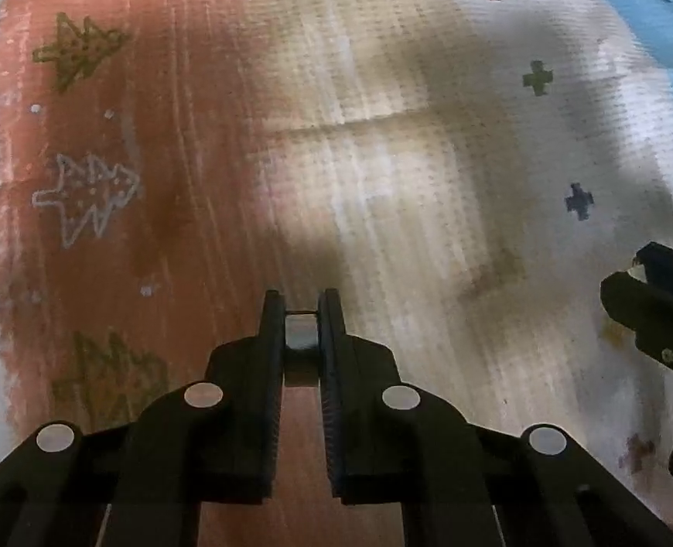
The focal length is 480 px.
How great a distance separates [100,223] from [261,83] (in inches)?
3.12

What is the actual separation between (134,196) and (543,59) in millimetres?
182

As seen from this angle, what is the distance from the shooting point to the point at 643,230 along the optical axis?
0.180m

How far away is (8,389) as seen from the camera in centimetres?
13.3

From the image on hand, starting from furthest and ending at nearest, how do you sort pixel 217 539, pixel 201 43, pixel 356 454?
pixel 201 43
pixel 217 539
pixel 356 454

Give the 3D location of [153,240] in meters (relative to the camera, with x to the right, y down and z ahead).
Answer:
(-0.062, -0.010, 0.152)

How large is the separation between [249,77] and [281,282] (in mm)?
79

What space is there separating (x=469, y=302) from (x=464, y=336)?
0.012m

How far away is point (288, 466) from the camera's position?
0.147 meters

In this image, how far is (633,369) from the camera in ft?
0.562

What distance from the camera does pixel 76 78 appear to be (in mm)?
155

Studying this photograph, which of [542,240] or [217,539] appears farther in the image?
[542,240]

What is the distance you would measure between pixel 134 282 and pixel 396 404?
4.16 inches

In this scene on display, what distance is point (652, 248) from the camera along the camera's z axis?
0.466 feet

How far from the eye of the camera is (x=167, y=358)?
5.76 inches

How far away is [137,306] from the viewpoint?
0.147 meters

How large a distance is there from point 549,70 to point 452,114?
5.8 cm

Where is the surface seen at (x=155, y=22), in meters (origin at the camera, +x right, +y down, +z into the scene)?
(-0.073, -0.100, 0.164)

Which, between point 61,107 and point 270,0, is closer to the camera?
point 61,107

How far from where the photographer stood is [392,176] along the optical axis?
169 millimetres

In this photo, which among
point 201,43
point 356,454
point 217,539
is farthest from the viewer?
point 201,43

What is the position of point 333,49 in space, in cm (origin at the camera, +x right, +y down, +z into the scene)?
(0.0, -8.8, 17.4)

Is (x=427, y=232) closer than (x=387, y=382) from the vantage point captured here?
No
